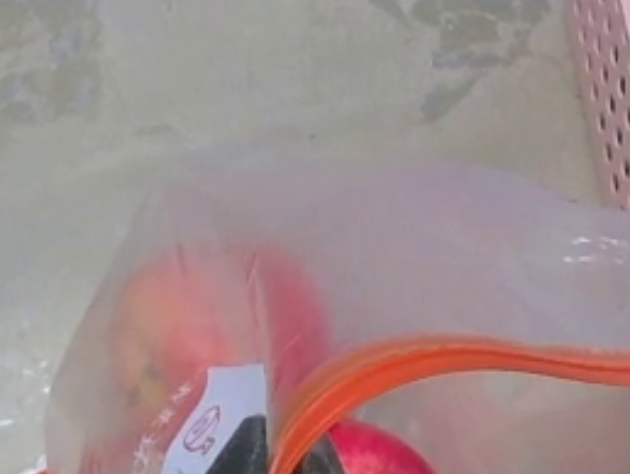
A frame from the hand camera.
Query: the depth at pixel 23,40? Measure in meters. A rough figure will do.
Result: About 0.44 meters from the camera.
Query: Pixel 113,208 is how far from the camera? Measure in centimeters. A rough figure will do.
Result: I'd estimate 41 centimeters.
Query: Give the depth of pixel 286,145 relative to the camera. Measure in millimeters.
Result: Its depth is about 429 millimeters.
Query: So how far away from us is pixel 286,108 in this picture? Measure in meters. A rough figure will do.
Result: Its depth is about 0.44 meters.
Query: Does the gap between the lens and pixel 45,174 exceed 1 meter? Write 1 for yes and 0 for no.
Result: 0
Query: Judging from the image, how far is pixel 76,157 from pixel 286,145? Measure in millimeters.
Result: Best guess: 93 millimeters.
